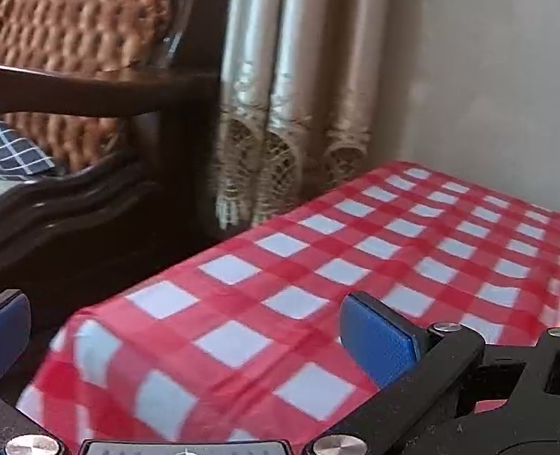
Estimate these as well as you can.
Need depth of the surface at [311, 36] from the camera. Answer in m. 0.634 metres.
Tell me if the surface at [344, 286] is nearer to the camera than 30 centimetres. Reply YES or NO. NO.
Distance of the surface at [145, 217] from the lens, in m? 0.753 metres.
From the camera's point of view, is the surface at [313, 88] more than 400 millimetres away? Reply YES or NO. YES.
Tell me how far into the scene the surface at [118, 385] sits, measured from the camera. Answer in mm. 262 millimetres.
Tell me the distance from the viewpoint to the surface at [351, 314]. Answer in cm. 13.9 centimetres.
